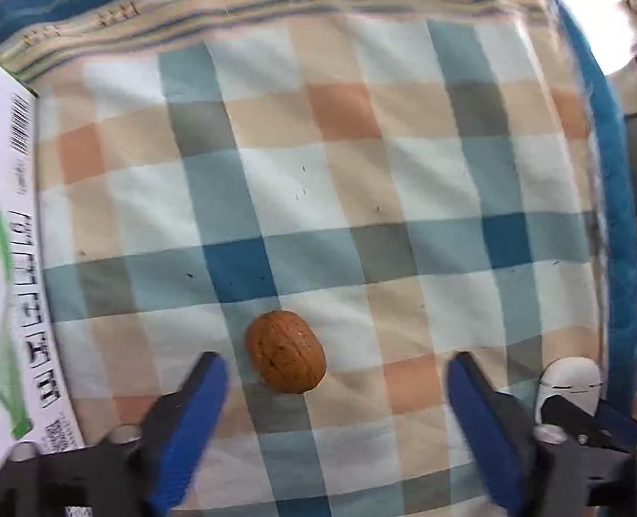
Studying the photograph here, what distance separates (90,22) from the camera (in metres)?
0.155

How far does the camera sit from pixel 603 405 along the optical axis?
18.2cm

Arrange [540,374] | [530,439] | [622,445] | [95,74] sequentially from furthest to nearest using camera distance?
[540,374] > [95,74] > [622,445] > [530,439]

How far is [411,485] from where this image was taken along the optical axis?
18.0cm

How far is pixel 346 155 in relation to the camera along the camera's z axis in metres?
0.174

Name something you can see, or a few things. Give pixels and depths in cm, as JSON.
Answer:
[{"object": "case", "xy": [569, 380], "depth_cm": 18.1}, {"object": "checked cloth", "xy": [332, 156], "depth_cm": 17.4}, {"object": "brown walnut", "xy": [286, 352], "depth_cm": 16.2}]

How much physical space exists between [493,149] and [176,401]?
177 mm

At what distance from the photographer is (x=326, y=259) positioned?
177mm

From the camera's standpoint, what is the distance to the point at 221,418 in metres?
0.173

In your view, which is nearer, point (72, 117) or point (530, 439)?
point (530, 439)

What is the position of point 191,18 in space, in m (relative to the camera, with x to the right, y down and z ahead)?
(-0.066, -0.122, 0.160)

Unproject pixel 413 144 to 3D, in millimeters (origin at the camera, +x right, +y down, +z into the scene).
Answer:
(46, -55, 174)

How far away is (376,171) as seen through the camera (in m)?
0.176

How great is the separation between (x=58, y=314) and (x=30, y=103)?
0.116m

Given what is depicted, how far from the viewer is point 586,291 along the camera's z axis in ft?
0.593

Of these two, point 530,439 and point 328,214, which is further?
point 328,214

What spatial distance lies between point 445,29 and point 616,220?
14.8 cm

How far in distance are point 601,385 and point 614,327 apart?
3.8 centimetres
